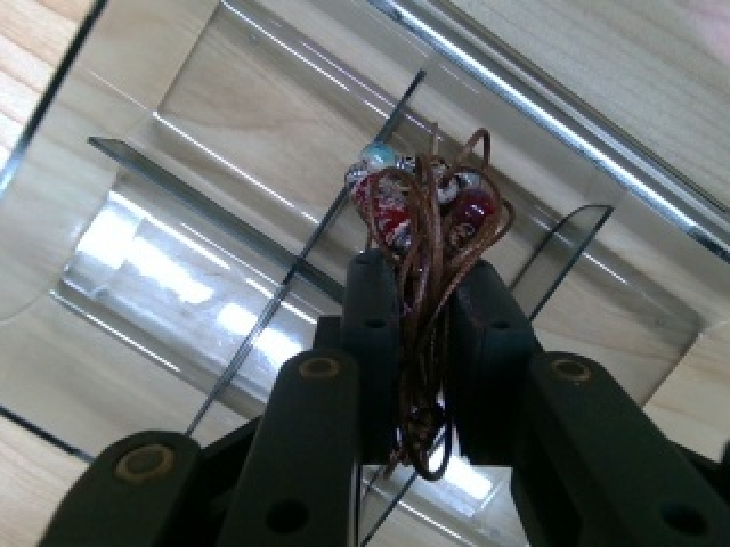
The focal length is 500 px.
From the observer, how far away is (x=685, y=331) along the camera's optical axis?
0.510 feet

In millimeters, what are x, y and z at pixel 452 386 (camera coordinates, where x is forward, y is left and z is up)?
(89, -16, -20)

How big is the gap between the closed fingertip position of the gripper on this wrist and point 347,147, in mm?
58

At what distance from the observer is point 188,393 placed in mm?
162

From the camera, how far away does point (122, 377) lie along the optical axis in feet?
0.530

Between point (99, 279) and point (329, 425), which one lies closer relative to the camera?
point (329, 425)

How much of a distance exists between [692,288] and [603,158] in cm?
7.6

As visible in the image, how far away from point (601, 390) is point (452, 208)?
1.76 inches

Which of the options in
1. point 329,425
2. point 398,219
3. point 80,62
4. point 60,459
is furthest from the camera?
point 60,459

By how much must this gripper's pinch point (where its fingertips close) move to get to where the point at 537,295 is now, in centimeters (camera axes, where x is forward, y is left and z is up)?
(4.0, -4.2, 0.0)

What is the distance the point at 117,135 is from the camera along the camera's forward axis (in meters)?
0.147

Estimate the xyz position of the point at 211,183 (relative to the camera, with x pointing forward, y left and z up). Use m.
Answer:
(0.148, 0.046, 0.027)

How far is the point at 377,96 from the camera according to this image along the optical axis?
143 mm

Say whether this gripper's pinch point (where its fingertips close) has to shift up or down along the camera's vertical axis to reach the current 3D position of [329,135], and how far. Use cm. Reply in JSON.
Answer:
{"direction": "up", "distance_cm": 4.7}

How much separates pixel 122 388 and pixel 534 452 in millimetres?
139

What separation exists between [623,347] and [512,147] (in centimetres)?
7.4

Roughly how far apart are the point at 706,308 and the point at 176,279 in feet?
0.547

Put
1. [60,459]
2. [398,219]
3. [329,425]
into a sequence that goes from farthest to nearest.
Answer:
[60,459] > [398,219] > [329,425]

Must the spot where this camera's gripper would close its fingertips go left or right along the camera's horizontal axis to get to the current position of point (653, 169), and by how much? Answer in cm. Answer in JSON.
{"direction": "right", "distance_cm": 5.1}

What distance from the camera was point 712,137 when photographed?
14.7 centimetres

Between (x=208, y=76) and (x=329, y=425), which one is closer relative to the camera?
(x=329, y=425)

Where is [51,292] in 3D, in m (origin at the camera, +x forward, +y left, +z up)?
(0.157, 0.098, -0.006)

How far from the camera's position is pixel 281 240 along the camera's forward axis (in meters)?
0.151

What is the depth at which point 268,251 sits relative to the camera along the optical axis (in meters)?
0.152

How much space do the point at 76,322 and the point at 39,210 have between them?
1.41 inches

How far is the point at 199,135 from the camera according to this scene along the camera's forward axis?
146 millimetres

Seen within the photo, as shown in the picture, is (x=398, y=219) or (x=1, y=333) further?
(x=1, y=333)
